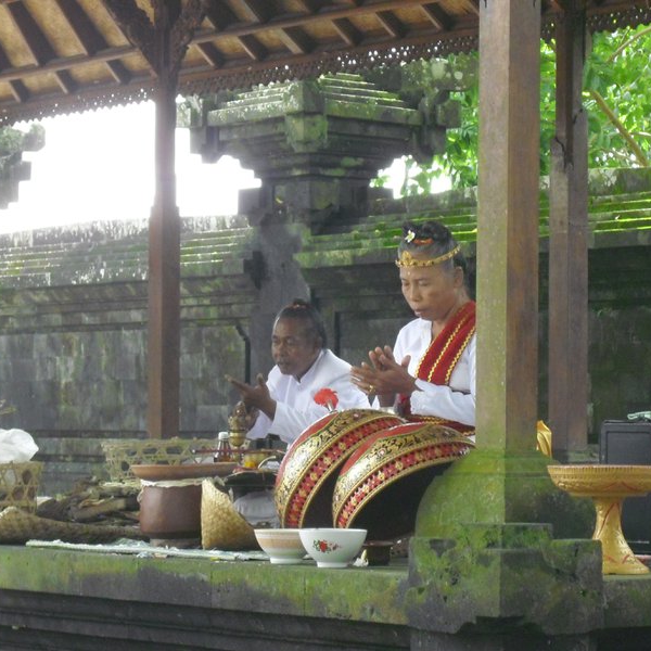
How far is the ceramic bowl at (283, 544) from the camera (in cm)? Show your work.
Edges: (258, 544), (303, 545)
True size ≈ 9.9 cm
Size in pixels = sqrt((303 - 258)^2 + (545 - 544)^2) = 45 px
Focal length ≈ 2820 px
Distance from the camera = focal length * true size / size in pixels = 2820 * 9.9 / 45 = 620.4 cm
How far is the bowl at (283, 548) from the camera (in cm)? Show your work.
Edges: (258, 544), (303, 545)
True size ≈ 9.9 cm
Size in pixels = sqrt((303 - 258)^2 + (545 - 544)^2) = 45 px
Distance from the camera = focal length * true size / size in pixels = 2820 * 9.9 / 45 = 620.4 cm
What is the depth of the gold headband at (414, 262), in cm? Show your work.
Edges: (395, 260), (457, 254)
True size ≈ 16.5 cm
Size in pixels = sqrt((457 - 395)^2 + (260 - 254)^2) = 62 px
Distance from the camera = focal length * true size / size in pixels = 2820 * 16.5 / 62 = 750.5 cm
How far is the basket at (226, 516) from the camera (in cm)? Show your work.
Edges: (212, 478), (212, 549)
True size ≈ 17.3 cm
Size in pixels = 549 - 478 = 71 px
Distance from the camera = focal length * true size / size in pixels = 2820 * 17.3 / 71 = 687.1 cm
